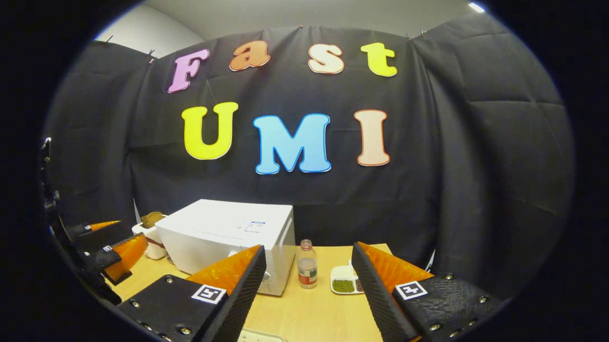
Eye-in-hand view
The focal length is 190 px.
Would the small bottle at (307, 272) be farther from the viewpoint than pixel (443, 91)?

no

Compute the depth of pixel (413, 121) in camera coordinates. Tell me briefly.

The camera is separated from pixel (413, 121) by 0.756 m.

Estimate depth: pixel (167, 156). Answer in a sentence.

From the viewpoint of this photo, pixel (167, 156) is 0.779 m away.

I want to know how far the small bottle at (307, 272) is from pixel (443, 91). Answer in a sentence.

A string stretched from the small bottle at (307, 272) to pixel (443, 91) would measure 1.020 m.

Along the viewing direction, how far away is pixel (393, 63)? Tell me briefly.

The camera depth at pixel (393, 63) is 0.727 m.

